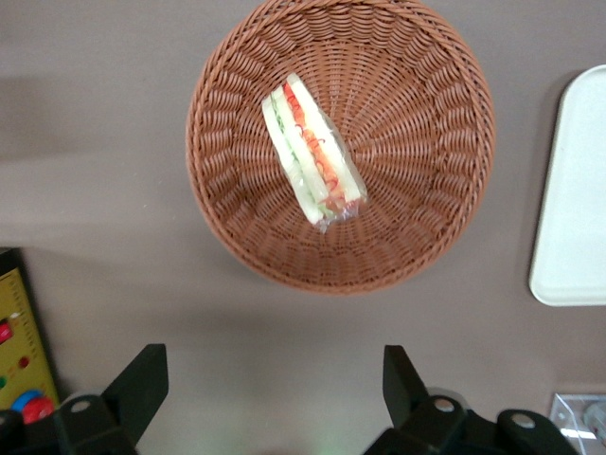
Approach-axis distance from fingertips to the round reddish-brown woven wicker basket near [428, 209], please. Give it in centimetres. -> Approximately 23.8 cm.
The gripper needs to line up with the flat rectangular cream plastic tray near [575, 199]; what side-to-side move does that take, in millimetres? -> Right 312 mm.
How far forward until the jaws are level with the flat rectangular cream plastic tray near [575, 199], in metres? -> Approximately 0.250 m.
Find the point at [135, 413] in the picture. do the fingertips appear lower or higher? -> Higher.
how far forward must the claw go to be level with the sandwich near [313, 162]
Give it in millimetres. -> Approximately 147 mm.
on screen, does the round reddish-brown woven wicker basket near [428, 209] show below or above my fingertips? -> Above.
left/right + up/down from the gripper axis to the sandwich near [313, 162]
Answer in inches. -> Right 0.8 in / up 3.4 in.
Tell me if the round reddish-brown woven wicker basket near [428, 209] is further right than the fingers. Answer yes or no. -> Yes.
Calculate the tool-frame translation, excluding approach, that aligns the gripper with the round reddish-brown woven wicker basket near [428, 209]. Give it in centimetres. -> Right 14.5 cm / up 3.8 cm.
